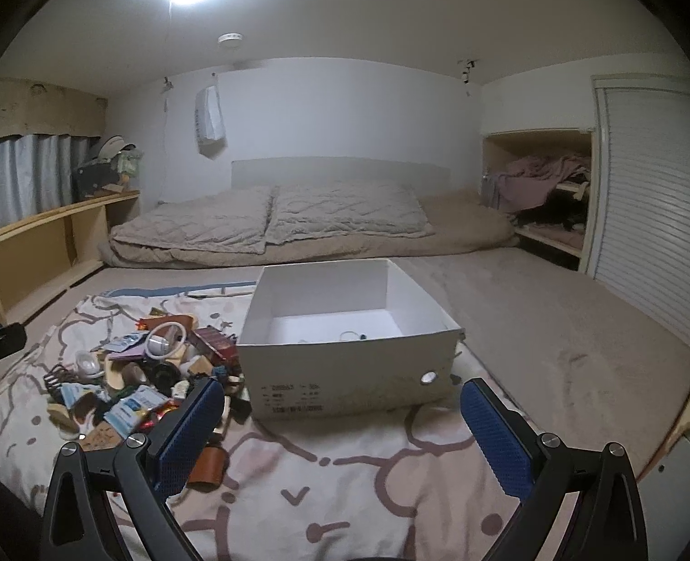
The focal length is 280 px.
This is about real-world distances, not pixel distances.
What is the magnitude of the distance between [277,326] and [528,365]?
49.4 centimetres

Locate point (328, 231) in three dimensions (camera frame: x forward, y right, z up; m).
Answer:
(1.068, -0.063, 0.187)

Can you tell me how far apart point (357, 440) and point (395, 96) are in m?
1.528

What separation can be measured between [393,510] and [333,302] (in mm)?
443

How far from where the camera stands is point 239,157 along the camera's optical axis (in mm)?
1239

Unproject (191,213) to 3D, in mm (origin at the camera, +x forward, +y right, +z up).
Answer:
(1037, -643, 293)

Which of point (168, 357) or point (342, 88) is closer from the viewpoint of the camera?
point (168, 357)

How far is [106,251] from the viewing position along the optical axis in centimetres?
87.2

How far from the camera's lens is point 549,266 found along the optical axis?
3.117ft

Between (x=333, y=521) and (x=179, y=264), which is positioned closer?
(x=333, y=521)

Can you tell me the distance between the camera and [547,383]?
362 millimetres

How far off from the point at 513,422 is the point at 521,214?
155.0 cm

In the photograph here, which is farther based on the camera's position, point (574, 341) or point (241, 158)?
point (241, 158)

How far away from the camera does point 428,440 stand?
0.276m

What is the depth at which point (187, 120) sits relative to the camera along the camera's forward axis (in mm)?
1108

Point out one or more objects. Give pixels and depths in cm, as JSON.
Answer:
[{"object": "cloth", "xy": [342, 487], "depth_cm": 22.2}]

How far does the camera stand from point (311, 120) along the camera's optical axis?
4.052 feet

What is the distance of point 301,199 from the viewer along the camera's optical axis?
1.118m
